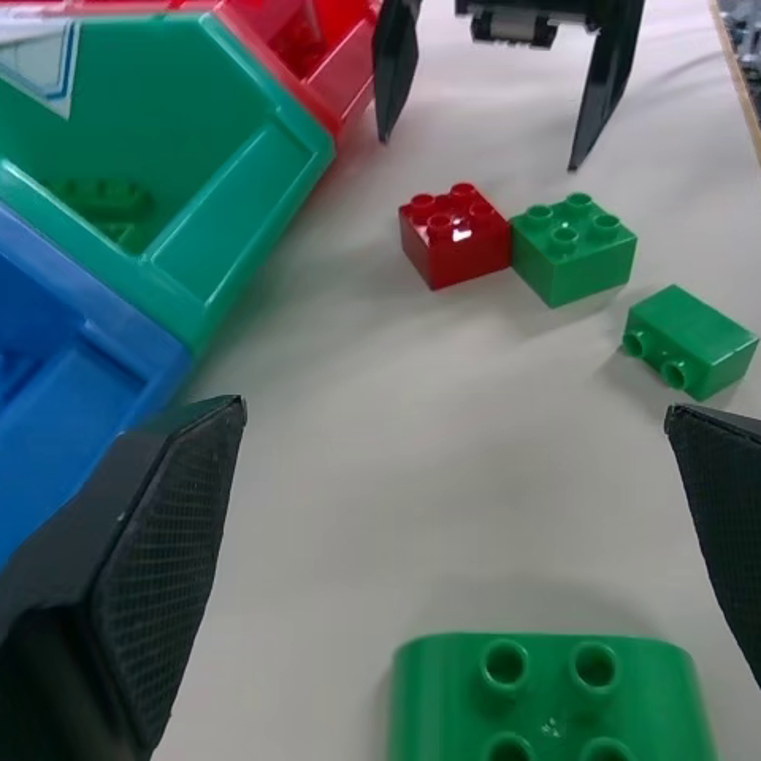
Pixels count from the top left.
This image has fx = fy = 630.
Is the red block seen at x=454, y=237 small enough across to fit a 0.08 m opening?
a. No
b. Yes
b
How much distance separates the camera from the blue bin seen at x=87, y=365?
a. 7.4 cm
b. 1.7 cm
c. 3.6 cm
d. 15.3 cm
d
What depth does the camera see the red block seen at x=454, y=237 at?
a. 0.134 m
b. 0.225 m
b
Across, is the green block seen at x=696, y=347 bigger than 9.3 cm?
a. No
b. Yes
a
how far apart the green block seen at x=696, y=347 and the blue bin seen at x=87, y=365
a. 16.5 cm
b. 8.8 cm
a
